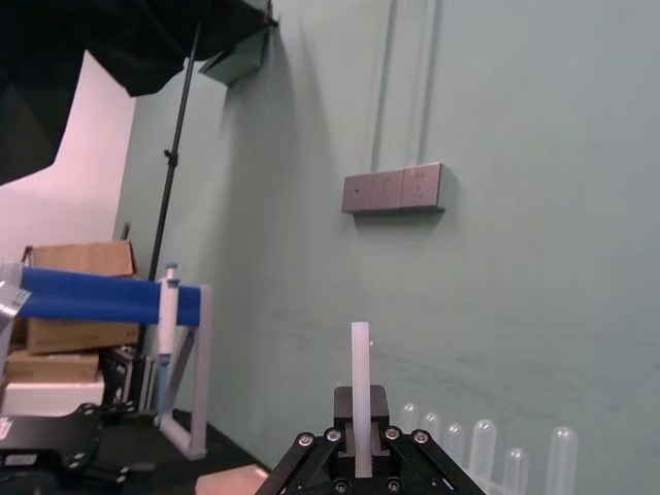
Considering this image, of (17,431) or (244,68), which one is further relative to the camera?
(244,68)

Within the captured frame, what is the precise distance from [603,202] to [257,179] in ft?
3.300

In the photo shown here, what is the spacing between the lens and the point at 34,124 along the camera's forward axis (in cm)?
113.2

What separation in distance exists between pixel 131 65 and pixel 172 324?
91.2 cm

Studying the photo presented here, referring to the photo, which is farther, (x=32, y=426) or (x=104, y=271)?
(x=104, y=271)

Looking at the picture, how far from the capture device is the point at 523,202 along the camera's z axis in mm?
697

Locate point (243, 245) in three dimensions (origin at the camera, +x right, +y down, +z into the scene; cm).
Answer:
(-29.8, -2.7, 134.6)

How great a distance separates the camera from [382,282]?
35.35 inches

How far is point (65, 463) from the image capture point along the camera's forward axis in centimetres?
36.0

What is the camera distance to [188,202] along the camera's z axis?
173.5cm

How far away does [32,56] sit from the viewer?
1.114 metres

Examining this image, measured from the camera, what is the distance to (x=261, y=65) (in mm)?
1447

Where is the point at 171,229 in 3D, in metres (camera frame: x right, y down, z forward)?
(-0.732, -0.111, 1.828)

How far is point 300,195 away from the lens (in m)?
1.161

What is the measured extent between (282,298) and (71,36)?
0.962 m

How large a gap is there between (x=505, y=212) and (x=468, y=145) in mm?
162

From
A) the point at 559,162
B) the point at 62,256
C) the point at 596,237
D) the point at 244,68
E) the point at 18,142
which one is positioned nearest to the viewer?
the point at 596,237

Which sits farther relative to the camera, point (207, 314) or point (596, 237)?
point (207, 314)

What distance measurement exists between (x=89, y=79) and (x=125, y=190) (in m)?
0.679

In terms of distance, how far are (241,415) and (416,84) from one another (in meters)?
1.028

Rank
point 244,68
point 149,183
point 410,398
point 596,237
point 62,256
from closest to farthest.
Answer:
1. point 596,237
2. point 410,398
3. point 244,68
4. point 62,256
5. point 149,183

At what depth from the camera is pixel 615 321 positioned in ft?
1.882

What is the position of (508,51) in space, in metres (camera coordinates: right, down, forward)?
(0.330, -0.383, 0.759)
